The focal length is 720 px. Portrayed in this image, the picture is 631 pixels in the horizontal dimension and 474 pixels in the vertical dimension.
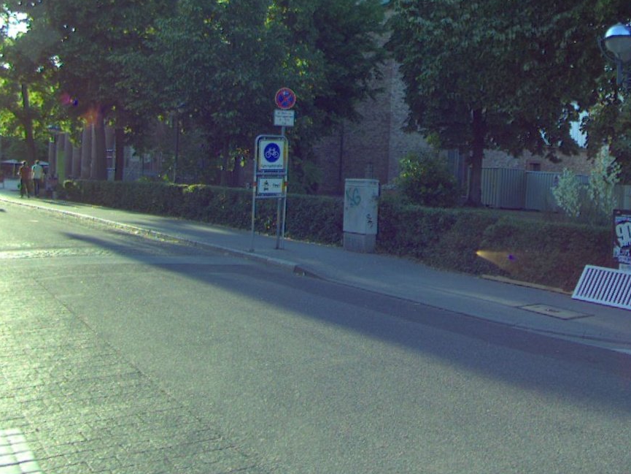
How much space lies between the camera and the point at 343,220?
49.1ft

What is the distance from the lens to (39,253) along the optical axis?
1168cm

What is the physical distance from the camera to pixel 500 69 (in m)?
16.0

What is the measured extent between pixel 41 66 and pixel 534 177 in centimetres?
3172

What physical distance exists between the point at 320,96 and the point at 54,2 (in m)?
17.5

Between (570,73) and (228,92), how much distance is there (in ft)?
34.5

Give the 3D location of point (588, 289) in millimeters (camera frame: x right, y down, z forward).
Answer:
(3808, 684, 10356)

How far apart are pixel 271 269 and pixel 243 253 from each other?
1.99 meters

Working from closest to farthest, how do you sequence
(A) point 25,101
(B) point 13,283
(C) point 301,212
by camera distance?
(B) point 13,283 < (C) point 301,212 < (A) point 25,101

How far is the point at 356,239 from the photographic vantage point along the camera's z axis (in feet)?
48.2

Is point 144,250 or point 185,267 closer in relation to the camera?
point 185,267

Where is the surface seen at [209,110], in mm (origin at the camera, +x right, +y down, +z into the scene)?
(-3437, -3934, 22894)

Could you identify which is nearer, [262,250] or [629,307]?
[629,307]

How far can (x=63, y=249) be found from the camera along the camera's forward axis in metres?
12.2

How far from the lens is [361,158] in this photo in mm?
61511

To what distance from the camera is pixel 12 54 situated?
3220cm

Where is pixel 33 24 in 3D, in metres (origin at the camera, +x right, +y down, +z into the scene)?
(-12.02, -8.67, 29.43)

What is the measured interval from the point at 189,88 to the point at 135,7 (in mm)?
10673

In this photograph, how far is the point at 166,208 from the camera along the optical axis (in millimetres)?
23215

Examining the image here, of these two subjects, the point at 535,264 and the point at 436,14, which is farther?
the point at 436,14

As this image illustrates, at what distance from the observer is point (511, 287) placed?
1075cm

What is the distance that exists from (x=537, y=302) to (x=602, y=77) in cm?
512

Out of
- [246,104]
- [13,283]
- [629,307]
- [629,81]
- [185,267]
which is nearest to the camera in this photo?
[13,283]
